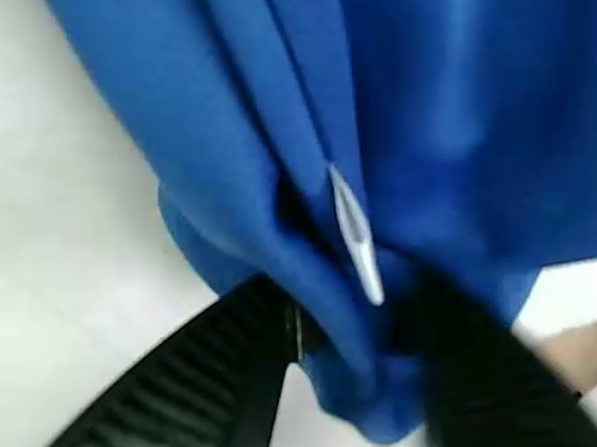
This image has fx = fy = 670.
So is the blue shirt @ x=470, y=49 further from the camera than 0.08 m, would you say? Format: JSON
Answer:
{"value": true}
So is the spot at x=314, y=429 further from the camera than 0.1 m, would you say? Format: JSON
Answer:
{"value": true}
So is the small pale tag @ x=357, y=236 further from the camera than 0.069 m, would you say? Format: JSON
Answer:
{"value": true}
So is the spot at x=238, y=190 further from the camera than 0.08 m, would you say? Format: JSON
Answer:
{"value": true}
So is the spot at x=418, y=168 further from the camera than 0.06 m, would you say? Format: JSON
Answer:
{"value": true}
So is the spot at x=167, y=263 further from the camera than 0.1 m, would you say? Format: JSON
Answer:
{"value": true}
